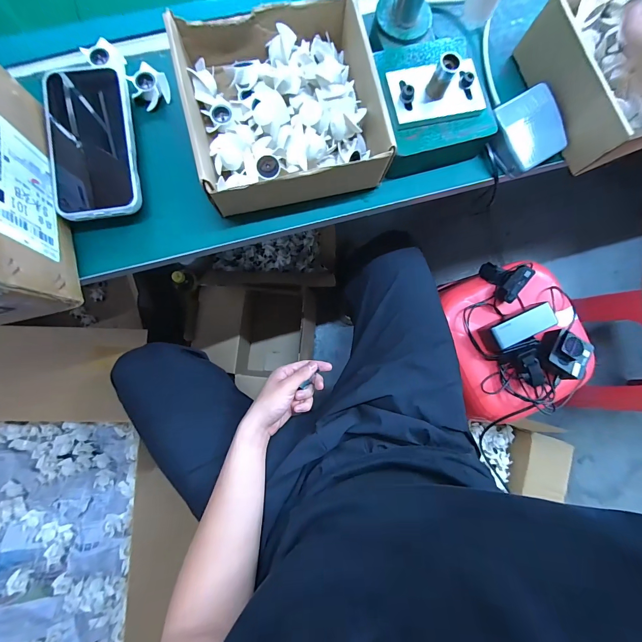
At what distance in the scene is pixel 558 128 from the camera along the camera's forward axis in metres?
0.378

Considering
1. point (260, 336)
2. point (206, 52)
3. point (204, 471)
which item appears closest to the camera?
point (206, 52)

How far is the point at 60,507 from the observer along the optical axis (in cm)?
67.7

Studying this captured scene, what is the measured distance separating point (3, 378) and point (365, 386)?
74.1 cm

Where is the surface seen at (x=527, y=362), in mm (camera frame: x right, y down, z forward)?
(389, 78, 587)

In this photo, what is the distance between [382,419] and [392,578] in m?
0.218

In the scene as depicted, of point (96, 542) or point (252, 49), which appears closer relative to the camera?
point (252, 49)

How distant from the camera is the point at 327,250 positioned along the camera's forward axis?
957mm

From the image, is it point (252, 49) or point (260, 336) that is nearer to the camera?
point (252, 49)

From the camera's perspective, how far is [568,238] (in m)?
1.007

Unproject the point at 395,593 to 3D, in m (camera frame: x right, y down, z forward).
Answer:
(0.058, 0.214, 0.245)

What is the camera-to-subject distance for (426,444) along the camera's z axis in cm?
46.2

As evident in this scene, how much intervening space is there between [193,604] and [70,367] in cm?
65.4

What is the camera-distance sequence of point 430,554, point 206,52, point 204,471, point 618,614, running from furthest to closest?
point 204,471, point 206,52, point 430,554, point 618,614

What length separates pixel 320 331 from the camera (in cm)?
106.8

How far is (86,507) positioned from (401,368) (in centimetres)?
75.3

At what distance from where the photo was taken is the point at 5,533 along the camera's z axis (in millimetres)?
673

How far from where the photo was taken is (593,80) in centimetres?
33.7

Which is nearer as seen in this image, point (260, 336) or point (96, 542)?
point (96, 542)

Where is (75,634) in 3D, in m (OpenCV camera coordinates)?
(-0.519, 0.661, 0.658)

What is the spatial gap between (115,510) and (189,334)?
444mm

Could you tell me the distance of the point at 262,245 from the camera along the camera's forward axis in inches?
36.47

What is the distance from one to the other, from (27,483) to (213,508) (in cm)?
59.4
